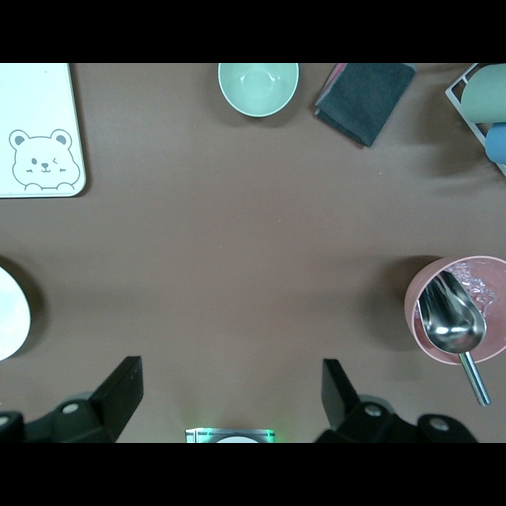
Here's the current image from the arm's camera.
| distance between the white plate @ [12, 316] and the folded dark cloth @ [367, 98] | 75 cm. |
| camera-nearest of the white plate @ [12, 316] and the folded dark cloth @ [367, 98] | The folded dark cloth. |
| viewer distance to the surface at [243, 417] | 65 cm. |
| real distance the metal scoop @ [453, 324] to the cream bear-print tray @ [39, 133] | 78 cm. |
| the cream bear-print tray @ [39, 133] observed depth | 52 cm. |
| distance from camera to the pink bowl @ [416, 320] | 54 cm. |
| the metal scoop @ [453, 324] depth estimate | 53 cm. |
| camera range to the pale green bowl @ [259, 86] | 49 cm. |
